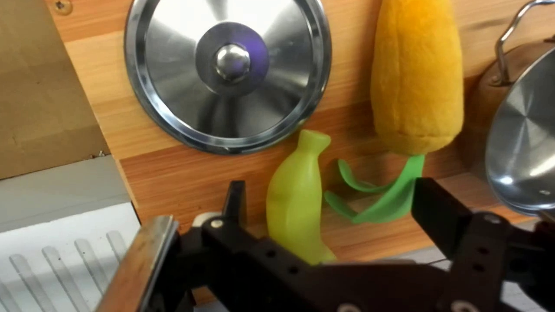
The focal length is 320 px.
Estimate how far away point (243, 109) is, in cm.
16.9
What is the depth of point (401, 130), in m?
0.147
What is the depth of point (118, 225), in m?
0.185
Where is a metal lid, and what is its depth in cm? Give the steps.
Position in the image: (228, 57)
Endpoints: (128, 76), (328, 76)
Size in pixels = 328 - 128 = 200 px
True size ≈ 10.0 cm
Distance from the camera = focal length · true size / size in pixels = 320 · 10.0 / 200 = 16.0 cm
